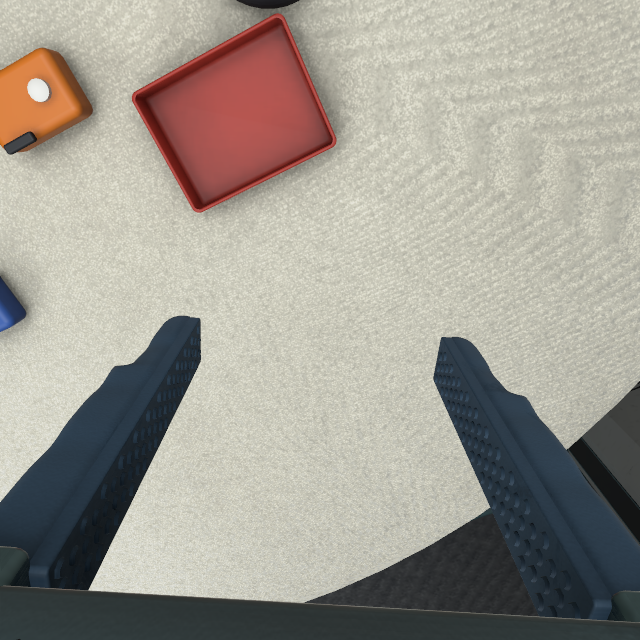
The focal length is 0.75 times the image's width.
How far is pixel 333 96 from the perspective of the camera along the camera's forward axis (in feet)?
1.294

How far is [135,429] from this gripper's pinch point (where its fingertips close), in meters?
0.076

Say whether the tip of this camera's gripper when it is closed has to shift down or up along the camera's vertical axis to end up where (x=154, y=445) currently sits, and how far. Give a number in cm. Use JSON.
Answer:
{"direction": "down", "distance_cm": 2.1}

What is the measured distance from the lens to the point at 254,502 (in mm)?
550

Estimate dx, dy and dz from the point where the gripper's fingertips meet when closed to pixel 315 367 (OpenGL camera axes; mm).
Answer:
(-4, -37, -318)

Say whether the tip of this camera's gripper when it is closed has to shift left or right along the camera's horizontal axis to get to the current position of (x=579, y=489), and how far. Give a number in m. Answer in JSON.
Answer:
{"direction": "right", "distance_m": 0.052}

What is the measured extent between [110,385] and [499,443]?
0.093 meters

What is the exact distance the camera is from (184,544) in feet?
1.883

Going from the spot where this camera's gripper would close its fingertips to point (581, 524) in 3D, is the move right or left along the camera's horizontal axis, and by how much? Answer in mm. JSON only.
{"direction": "right", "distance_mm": 47}

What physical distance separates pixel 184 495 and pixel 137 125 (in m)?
0.385

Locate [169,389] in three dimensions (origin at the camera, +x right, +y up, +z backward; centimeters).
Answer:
(-4.0, -1.9, -13.0)

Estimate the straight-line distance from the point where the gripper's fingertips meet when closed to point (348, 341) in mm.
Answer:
309

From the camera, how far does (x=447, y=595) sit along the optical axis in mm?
1613

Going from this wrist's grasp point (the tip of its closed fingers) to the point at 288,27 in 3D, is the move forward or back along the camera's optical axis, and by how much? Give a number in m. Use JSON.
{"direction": "forward", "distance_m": 0.185}

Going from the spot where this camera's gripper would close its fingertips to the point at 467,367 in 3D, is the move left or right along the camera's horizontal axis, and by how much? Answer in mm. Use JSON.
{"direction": "right", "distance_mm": 44}

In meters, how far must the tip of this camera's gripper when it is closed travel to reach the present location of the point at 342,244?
0.284

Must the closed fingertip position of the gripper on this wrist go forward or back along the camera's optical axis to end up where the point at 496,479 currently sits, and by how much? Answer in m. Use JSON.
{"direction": "back", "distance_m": 0.056}

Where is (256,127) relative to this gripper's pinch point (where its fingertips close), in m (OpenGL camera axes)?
(-0.052, 0.168, -0.233)

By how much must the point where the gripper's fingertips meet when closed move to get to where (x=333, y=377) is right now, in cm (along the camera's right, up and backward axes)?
(1.4, -4.8, -32.2)

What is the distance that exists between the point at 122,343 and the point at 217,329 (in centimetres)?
9.5
